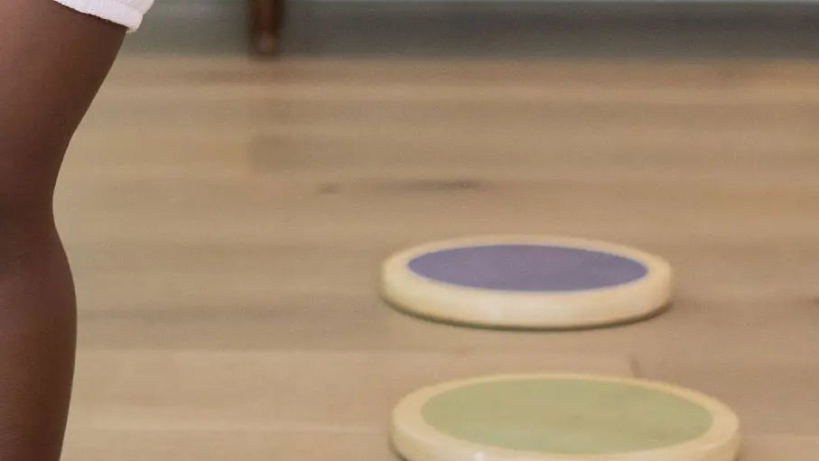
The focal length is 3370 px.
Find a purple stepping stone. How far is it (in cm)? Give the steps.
Pixel: (527, 267)
Edges: (409, 265), (646, 270)
Size in pixels = √((646 - 409)² + (270 - 265)²) = 237 px
Physical size ≈ 18.8 cm
Distance = focal length × physical size / size in pixels = 3370 × 18.8 / 237 = 267.3 cm
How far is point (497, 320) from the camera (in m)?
2.561
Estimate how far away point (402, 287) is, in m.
2.634
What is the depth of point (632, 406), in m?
2.291
